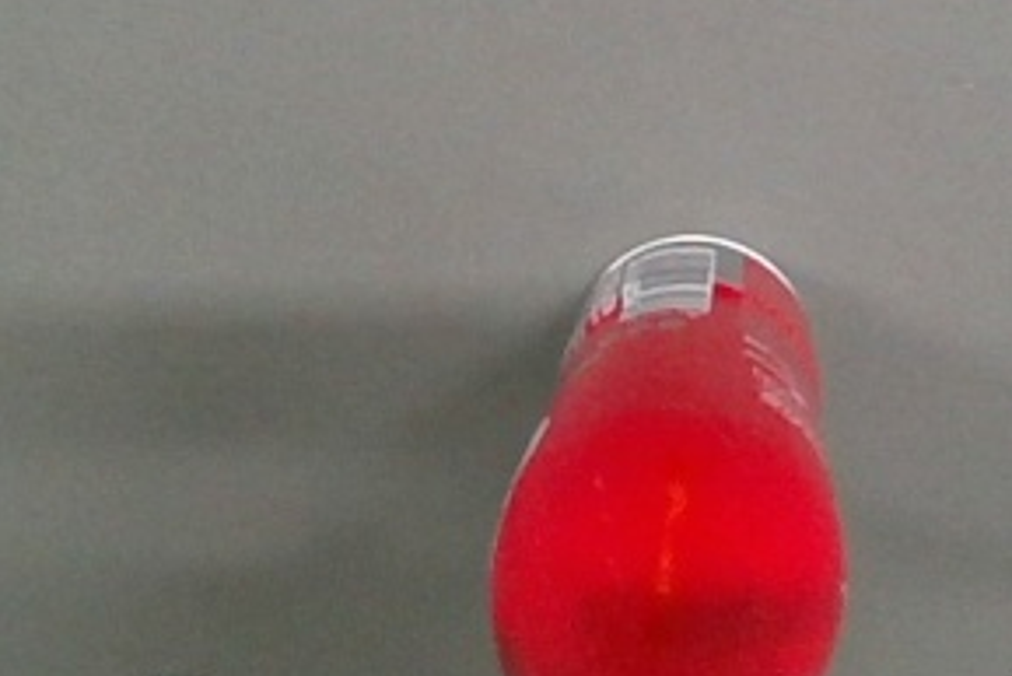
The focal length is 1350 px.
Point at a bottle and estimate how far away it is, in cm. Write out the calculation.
Position in the image: (670, 548)
Endpoints: (502, 654), (824, 665)
Size in pixels = sqrt((824 - 502)**2 + (665 - 654)**2) = 322 px
Physical size ~ 3.9 cm
Distance from the camera = focal length * physical size / size in pixels = 1350 * 3.9 / 322 = 16.4 cm
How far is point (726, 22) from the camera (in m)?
0.285
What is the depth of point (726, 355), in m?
0.212
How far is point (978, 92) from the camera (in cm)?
28.8
